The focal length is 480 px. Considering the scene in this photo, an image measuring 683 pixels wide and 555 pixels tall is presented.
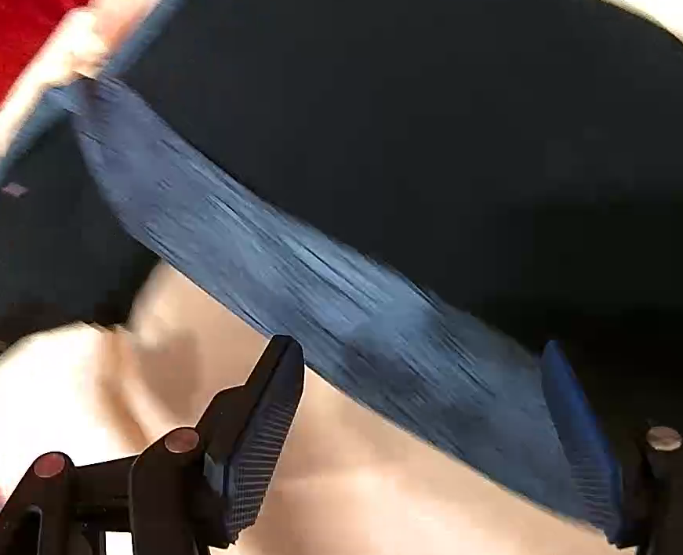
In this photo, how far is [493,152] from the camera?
0.532ft

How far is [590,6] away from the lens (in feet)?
0.461

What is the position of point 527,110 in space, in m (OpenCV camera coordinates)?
(0.065, -0.059, 0.156)

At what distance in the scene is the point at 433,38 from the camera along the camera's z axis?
17.6 cm

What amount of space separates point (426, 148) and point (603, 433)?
0.129 meters

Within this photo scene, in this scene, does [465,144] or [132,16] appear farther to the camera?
[132,16]

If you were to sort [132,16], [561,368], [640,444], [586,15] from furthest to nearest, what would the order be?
[132,16], [586,15], [561,368], [640,444]

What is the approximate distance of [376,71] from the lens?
0.191 meters

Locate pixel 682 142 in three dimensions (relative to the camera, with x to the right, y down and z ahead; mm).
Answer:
(111, -43, 124)

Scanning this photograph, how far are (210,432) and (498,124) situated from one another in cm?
13.9

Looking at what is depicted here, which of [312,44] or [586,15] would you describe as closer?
[586,15]

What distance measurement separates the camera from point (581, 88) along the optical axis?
0.144 m

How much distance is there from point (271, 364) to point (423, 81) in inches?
5.08

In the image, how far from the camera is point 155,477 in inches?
2.97

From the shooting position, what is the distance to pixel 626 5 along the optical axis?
0.132 meters

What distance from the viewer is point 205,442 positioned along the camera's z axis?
3.31 inches

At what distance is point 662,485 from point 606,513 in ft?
0.035

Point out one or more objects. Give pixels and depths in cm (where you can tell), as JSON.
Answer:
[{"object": "pants", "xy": [512, 96], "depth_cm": 15.8}, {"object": "blue-grey band", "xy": [355, 316]}]
